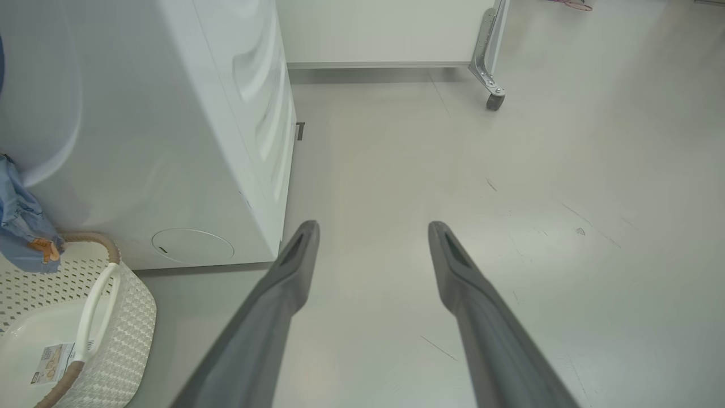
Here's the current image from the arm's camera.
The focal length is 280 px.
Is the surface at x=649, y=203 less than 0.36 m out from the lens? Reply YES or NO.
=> NO
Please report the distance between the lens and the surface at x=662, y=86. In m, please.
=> 1.017 m
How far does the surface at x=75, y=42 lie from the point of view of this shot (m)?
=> 0.185 m
